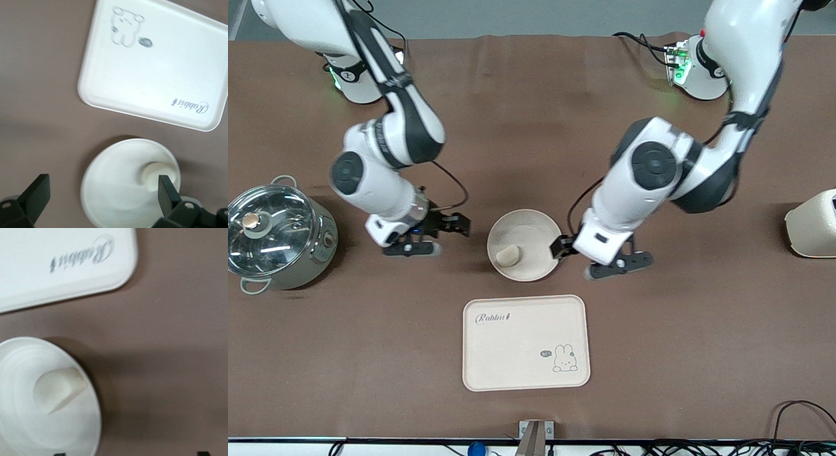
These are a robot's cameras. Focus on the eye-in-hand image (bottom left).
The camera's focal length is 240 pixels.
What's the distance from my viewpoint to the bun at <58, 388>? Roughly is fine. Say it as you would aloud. Twelve inches
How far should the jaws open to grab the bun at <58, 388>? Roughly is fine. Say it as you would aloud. Two inches
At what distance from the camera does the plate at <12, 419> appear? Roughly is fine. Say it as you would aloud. Thirteen inches
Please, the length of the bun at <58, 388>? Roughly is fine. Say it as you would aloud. Three inches
